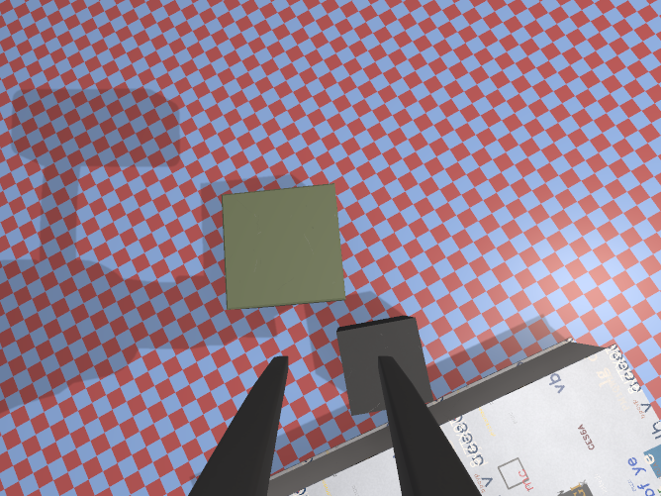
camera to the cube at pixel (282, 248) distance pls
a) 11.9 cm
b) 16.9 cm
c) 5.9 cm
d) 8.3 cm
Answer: b
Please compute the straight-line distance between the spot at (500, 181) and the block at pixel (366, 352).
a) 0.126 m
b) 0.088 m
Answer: a
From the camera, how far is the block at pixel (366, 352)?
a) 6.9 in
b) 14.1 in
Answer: a
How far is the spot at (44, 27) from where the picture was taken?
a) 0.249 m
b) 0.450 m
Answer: a
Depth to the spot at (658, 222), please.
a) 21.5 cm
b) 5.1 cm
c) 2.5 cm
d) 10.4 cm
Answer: a
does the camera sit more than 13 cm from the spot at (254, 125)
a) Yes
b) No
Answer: a
